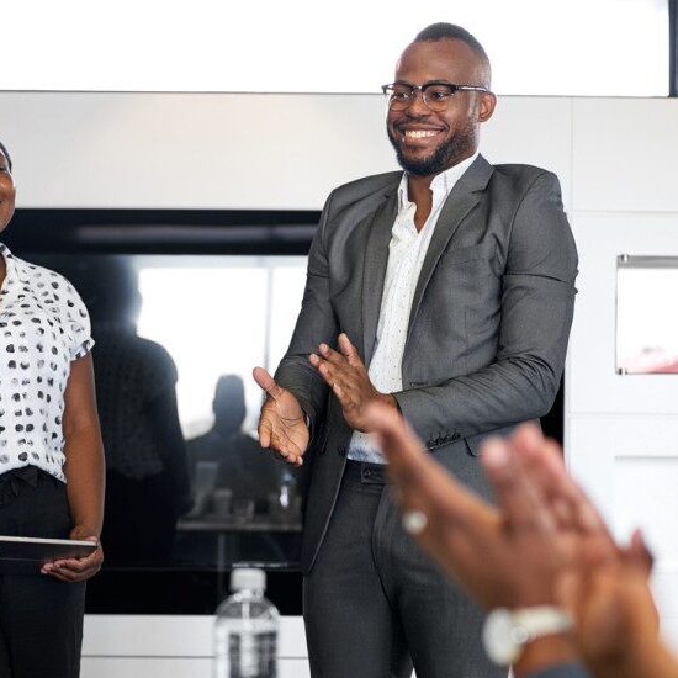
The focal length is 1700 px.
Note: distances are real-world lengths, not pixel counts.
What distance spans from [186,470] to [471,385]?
167 cm

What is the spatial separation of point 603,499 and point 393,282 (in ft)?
4.70

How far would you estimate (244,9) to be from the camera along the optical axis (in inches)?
205

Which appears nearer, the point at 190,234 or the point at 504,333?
the point at 504,333

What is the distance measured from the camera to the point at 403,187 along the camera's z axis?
3.16 meters

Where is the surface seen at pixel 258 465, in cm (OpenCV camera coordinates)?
(-21, 33, 441)

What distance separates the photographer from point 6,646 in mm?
2787

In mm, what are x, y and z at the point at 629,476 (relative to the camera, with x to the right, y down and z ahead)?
(734, 348, 4289)

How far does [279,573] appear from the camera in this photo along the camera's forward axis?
4.37 metres

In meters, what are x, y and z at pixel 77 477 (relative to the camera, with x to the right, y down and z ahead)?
(-0.47, 0.25, 3.03)

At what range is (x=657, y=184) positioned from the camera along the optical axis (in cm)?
443

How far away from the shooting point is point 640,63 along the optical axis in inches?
206

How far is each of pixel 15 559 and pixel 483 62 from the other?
3.99 ft

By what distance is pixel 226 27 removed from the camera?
5.18m

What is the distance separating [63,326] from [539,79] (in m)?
2.48

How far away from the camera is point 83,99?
445cm

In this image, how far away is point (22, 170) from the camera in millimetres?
4443

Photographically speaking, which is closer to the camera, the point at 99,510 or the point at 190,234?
the point at 99,510

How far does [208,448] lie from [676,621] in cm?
128

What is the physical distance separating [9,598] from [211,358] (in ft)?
5.61

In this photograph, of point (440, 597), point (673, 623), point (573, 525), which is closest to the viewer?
point (573, 525)

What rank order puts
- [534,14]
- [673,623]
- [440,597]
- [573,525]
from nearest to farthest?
1. [573,525]
2. [440,597]
3. [673,623]
4. [534,14]

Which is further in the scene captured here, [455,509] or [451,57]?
[451,57]
